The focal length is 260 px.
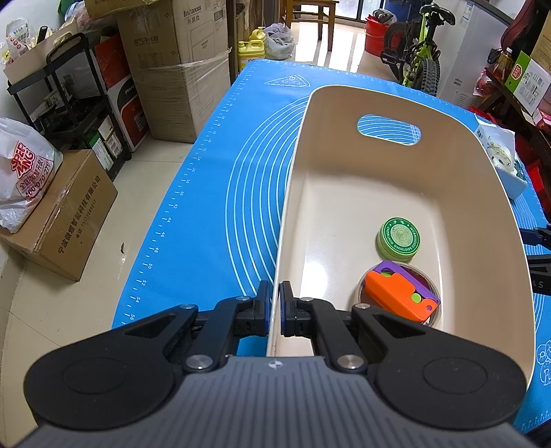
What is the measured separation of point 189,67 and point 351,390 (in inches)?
36.96

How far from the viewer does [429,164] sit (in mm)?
279

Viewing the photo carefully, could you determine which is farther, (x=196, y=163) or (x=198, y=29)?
(x=198, y=29)

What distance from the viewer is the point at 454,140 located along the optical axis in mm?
238

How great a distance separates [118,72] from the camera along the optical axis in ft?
2.269

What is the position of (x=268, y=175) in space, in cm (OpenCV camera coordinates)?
(-1.1, -6.2, 31.6)

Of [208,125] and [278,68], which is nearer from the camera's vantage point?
[208,125]

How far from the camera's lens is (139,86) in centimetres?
77.8

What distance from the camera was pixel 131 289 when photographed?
23.3 cm

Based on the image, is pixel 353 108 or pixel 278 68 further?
pixel 278 68

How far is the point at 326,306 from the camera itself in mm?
96

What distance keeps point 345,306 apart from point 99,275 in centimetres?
80.3

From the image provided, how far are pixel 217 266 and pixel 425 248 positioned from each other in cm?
23.7

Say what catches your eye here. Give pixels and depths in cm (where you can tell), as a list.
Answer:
- black shelf (72, 103): 63.5 cm
- orange-and-purple toy (401, 293): 19.6 cm
- bicycle (417, 52): 72.2 cm
- green round tin (398, 238): 25.3 cm
- beige bin (296, 179)

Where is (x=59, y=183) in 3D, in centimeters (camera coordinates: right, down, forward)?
(-70.5, -13.7, 60.0)

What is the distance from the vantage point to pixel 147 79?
746 mm

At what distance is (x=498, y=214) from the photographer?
17.8cm
